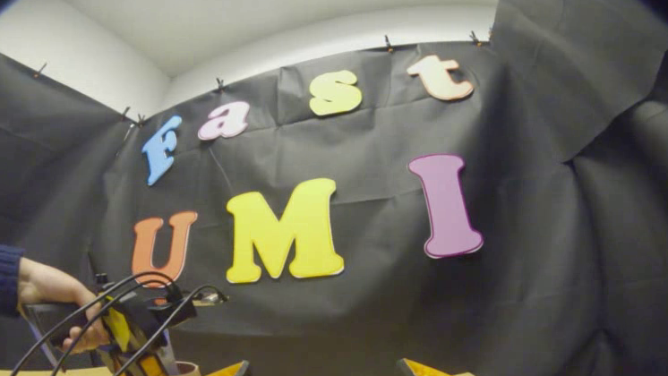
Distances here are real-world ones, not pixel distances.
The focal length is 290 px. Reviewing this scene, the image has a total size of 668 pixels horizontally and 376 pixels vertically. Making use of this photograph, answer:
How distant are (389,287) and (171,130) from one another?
1252 mm

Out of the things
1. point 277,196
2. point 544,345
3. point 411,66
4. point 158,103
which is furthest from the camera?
point 158,103

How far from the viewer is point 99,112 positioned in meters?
1.16

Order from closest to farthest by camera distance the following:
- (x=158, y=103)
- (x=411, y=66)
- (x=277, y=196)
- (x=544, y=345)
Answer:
(x=544, y=345) → (x=277, y=196) → (x=411, y=66) → (x=158, y=103)

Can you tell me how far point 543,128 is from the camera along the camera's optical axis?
698 millimetres

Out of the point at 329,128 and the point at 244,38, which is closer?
the point at 329,128

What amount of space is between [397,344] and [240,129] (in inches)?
39.26

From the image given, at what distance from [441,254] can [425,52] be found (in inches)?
36.35

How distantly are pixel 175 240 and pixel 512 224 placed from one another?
103.6 cm

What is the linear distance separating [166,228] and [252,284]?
0.46 m

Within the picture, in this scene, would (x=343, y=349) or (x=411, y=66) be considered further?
(x=411, y=66)

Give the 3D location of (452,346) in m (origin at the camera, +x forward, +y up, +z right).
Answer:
(0.539, -0.408, 0.290)

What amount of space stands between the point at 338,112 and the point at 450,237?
616 mm

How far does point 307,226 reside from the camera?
2.537ft

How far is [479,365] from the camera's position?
19.69 inches

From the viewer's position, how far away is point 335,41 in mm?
1811

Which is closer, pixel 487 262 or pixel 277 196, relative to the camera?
pixel 487 262

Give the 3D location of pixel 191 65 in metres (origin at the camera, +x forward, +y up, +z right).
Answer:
(2.281, 1.405, -1.318)

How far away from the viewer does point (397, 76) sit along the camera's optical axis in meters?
1.00

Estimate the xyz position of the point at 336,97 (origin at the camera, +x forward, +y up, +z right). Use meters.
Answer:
(1.028, 0.389, 0.010)

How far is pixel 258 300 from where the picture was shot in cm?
69.0

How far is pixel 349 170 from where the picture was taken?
33.01 inches

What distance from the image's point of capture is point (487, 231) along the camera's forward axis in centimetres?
62.6
